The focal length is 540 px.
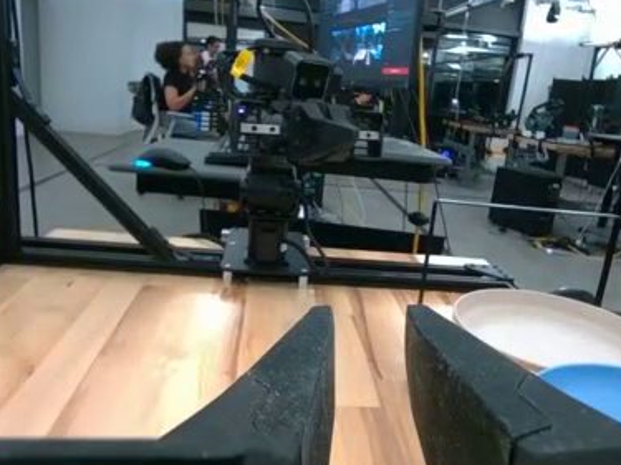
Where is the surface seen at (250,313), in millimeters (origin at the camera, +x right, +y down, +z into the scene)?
(-71, 97, 646)

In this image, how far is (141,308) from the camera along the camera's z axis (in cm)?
62.5

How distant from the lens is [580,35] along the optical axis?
4.73 meters

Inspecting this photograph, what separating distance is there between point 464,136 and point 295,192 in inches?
182.24

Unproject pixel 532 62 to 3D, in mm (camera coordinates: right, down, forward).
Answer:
(2021, -1552, 4828)

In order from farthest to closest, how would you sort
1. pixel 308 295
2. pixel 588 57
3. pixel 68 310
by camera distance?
pixel 588 57 → pixel 308 295 → pixel 68 310

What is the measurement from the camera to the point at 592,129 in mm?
3938

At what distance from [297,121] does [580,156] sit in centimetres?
393.9

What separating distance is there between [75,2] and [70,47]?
39.8 cm

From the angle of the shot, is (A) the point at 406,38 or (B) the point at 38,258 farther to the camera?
(A) the point at 406,38

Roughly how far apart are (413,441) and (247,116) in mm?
350

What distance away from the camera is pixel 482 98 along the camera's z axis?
4951 mm

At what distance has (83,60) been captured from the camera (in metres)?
5.04

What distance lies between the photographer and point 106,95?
5.09m

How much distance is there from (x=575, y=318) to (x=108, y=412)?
1.460 feet

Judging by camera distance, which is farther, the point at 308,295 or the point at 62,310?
the point at 308,295

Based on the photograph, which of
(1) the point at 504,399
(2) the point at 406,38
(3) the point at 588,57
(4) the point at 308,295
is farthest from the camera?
(3) the point at 588,57

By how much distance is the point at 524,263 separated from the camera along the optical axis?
3242 millimetres

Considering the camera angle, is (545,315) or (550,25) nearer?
(545,315)

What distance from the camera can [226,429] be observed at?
0.06 m

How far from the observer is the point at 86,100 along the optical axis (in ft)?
16.77

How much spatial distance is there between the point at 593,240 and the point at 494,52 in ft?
6.99

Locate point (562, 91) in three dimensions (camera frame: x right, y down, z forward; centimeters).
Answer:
(206.0, -115.2, 433.0)
